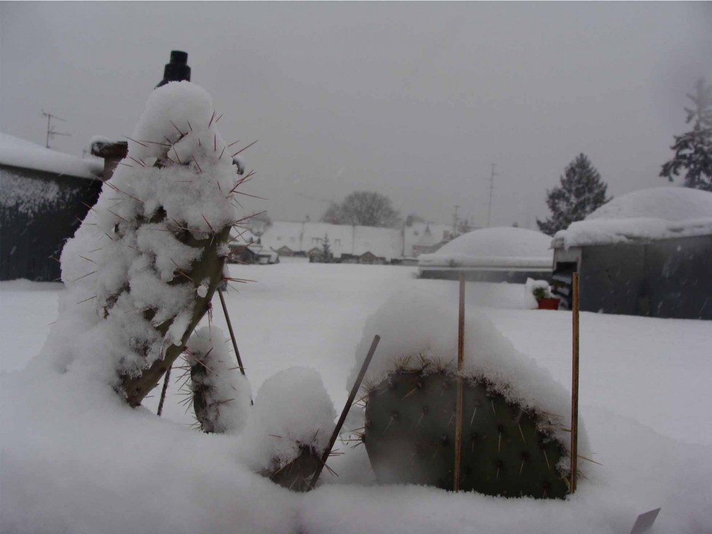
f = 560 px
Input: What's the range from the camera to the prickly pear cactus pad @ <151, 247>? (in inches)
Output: Estimated at 17.7 inches.
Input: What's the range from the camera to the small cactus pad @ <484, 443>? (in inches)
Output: Estimated at 17.0 inches.
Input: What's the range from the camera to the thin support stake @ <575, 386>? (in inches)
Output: Estimated at 16.3 inches.
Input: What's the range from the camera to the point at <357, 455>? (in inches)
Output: Estimated at 19.8 inches.
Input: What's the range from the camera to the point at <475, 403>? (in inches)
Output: Estimated at 17.1 inches.
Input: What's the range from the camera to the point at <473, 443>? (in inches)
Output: Estimated at 17.1 inches.
